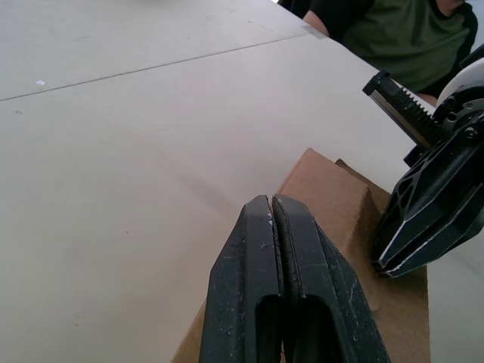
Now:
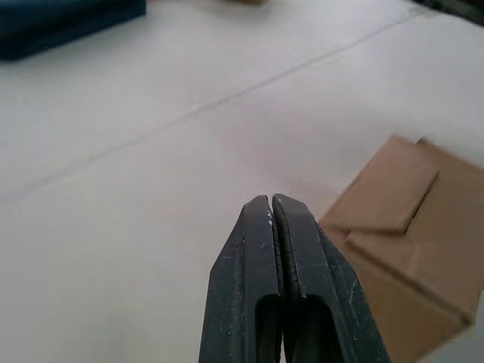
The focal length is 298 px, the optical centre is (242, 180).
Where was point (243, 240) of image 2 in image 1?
on the gripper
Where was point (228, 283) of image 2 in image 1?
on the gripper
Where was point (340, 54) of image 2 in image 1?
[240, 54]
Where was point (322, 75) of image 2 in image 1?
[220, 72]
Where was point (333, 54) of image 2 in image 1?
[233, 52]
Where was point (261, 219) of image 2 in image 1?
on the gripper
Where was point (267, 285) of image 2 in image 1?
on the gripper
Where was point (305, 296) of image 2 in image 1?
on the gripper
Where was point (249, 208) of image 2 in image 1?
on the gripper
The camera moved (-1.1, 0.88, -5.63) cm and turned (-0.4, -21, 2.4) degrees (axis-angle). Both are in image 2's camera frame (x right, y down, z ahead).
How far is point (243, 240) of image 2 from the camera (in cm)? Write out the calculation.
Same point in image 1: it moves with the camera, so can't triangulate
Depth by eye ~ 7.1 cm
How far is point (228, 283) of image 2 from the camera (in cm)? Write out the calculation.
Same point in image 1: it moves with the camera, so can't triangulate
Depth by eye ~ 6.1 cm
